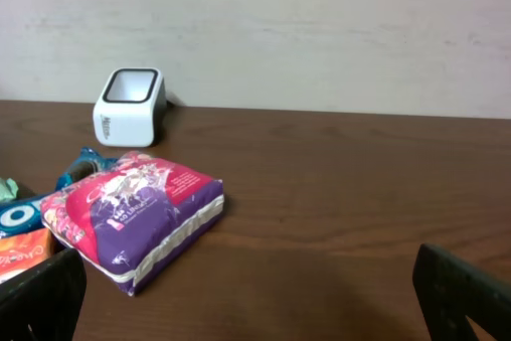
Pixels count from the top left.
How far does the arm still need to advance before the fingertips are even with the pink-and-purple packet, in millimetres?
153
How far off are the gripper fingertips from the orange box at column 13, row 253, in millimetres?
266
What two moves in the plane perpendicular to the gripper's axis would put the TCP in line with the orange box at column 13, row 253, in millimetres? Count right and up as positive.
[-195, -114]
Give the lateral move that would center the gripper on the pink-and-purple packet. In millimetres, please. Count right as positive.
-95
